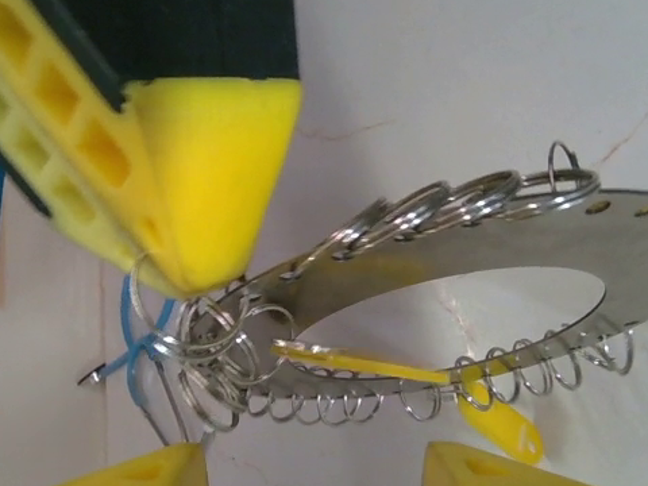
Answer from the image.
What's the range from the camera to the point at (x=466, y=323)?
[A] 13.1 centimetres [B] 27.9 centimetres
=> [B] 27.9 centimetres
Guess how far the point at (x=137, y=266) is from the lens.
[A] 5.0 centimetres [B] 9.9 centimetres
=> [B] 9.9 centimetres
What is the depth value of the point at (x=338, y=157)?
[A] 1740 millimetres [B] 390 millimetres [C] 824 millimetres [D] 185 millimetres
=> [B] 390 millimetres
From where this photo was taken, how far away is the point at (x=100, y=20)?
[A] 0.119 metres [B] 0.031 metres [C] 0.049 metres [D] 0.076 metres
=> [D] 0.076 metres
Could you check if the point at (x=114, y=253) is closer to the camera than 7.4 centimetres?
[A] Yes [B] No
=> [B] No
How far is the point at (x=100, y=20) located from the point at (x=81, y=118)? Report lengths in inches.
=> 0.7 inches
